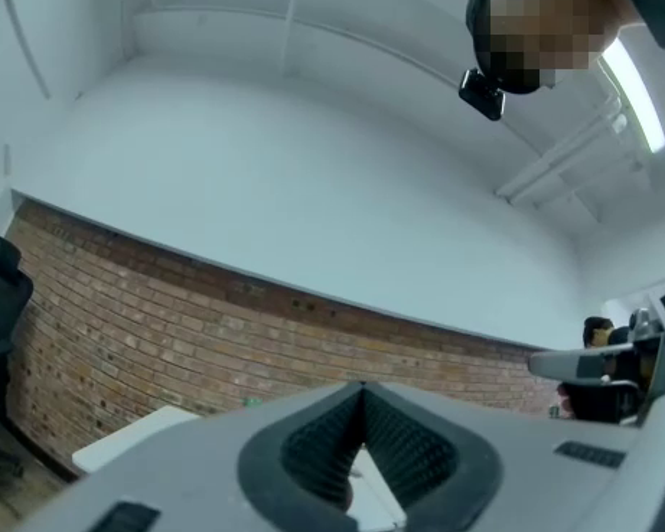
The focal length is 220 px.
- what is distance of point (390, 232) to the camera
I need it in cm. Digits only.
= 118.1
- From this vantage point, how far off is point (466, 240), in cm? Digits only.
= 133.0
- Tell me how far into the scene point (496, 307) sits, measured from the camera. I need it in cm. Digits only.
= 119.3
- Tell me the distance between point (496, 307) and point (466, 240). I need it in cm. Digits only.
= 51.7
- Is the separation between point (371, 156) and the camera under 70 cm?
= No
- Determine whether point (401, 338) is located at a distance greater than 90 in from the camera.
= No
